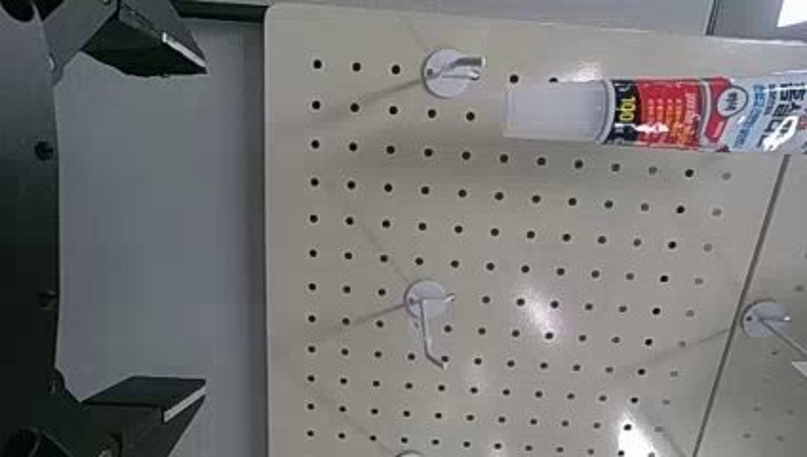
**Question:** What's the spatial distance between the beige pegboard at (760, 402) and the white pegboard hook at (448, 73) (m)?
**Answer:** ~0.400 metres.

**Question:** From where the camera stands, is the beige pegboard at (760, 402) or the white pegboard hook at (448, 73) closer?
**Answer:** The white pegboard hook.

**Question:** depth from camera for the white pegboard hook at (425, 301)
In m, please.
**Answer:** ~0.339 metres.

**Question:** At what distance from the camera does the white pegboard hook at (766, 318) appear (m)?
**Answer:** ~0.346 metres.

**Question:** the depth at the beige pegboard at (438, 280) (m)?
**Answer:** ~0.341 metres.

